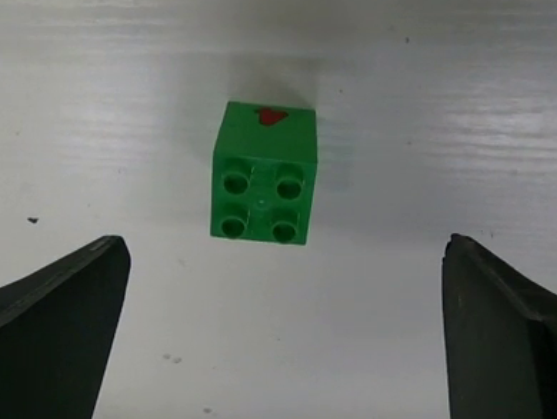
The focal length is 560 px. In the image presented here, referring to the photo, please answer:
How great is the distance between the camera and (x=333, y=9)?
0.178 metres

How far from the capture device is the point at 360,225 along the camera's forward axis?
22.4cm

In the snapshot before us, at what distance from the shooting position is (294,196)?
16.9cm

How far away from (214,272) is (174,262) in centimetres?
1.7

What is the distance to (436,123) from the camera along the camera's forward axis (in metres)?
0.198

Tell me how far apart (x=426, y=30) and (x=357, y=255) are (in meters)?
0.094

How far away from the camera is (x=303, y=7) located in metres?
0.178

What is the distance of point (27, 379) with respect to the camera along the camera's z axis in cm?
9.6

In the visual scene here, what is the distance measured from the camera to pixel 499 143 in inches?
7.95

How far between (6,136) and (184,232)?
0.250 feet

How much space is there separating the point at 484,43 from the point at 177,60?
0.103 metres

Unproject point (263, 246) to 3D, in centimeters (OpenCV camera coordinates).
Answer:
(-0.6, 1.5, 23.2)

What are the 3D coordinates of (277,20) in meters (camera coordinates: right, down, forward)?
(0.000, -0.062, 0.181)

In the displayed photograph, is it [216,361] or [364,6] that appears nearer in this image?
[364,6]

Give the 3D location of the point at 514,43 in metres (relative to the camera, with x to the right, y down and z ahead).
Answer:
(0.078, -0.055, 0.182)

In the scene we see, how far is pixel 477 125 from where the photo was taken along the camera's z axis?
0.650ft

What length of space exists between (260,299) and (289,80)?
0.332 feet

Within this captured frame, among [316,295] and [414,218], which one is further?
[316,295]

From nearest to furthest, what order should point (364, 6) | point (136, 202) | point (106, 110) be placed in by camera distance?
1. point (364, 6)
2. point (106, 110)
3. point (136, 202)

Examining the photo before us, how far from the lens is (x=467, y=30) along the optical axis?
7.08 inches

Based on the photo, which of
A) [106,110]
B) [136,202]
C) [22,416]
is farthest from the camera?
[136,202]

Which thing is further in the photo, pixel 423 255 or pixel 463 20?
pixel 423 255

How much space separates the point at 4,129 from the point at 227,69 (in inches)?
3.44
